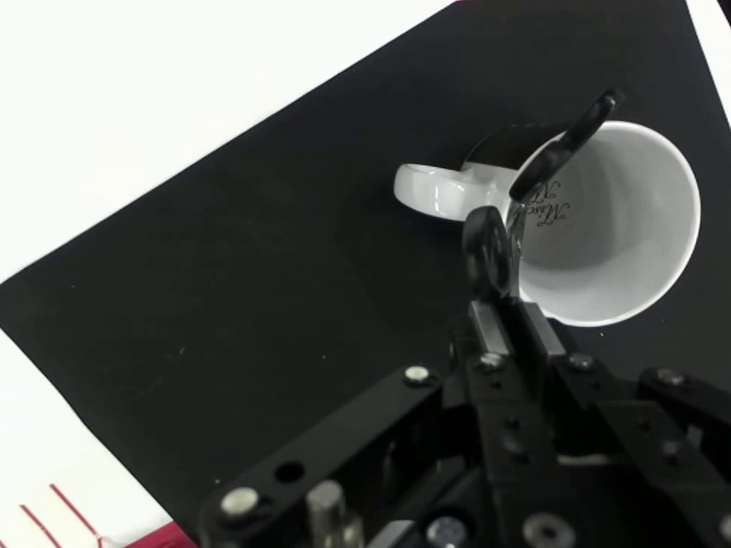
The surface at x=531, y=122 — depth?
approx. 0.298 metres
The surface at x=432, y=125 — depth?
approx. 0.296 metres
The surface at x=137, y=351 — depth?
approx. 0.325 metres
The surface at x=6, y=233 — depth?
approx. 0.303 metres
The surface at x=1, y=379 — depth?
approx. 0.326 metres
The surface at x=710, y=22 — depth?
approx. 0.287 metres
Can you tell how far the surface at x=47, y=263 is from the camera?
approx. 0.308 metres
